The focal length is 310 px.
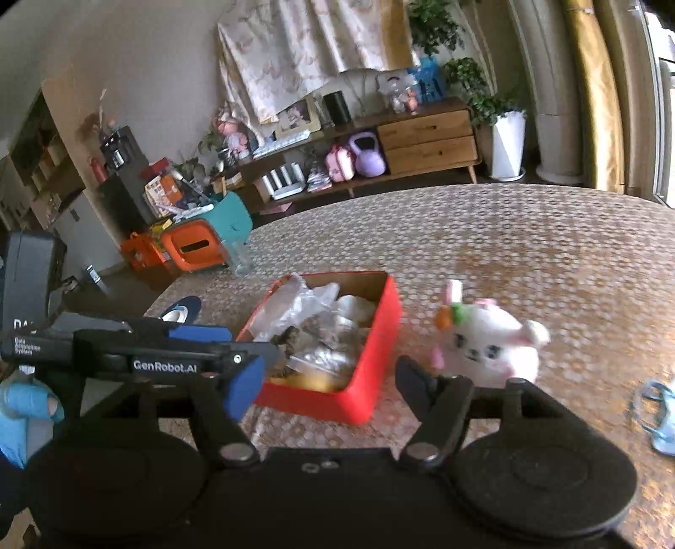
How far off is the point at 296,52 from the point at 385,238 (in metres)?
1.583

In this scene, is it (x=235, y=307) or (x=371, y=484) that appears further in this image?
(x=235, y=307)

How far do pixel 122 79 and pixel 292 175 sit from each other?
186.9 centimetres

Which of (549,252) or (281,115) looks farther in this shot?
(281,115)

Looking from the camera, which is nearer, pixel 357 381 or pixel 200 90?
pixel 357 381

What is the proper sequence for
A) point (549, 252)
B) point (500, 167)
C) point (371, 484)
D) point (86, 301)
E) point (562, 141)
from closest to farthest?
point (371, 484)
point (549, 252)
point (562, 141)
point (500, 167)
point (86, 301)

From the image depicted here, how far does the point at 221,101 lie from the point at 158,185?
0.887m

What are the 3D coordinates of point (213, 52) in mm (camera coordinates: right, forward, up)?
(-807, 1594, 1611)

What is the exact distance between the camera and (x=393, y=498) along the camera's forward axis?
0.045 meters

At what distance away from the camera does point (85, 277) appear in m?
3.260

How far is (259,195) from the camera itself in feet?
6.401

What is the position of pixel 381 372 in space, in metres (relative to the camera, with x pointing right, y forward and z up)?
(0.056, 0.344, -0.094)

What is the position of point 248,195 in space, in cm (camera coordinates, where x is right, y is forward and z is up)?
(-55.1, 198.0, 61.9)

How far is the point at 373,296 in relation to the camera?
16.97 inches

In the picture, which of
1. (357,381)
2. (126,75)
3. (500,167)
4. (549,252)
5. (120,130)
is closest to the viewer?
(357,381)

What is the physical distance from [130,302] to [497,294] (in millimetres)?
2506

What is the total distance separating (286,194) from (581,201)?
1.780m

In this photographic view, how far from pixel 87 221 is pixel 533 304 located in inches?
145.08

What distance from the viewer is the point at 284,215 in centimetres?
200.1

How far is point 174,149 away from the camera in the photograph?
7.170 feet

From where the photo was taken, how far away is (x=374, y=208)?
69.1 centimetres

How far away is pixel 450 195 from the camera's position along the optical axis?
62.5 centimetres

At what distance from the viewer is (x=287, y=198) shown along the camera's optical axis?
6.391 ft
